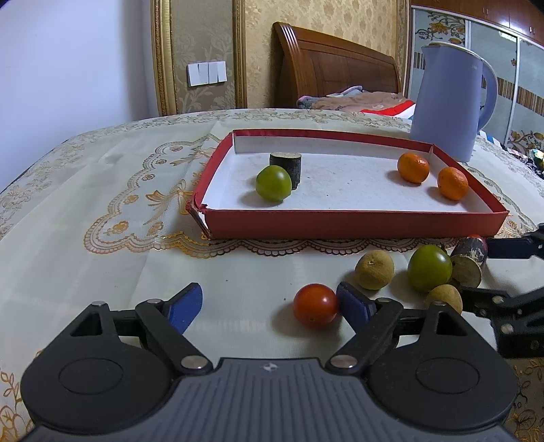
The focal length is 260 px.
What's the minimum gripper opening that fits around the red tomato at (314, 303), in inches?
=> My estimate is 1.0 in.
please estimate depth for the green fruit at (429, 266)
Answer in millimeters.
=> Roughly 146 mm from the viewpoint.
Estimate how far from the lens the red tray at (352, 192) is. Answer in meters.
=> That's 0.263 m.
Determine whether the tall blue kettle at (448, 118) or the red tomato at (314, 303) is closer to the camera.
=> Pretty sure it's the red tomato.
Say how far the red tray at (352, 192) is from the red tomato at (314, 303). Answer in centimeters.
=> Estimated: 16.7 cm.
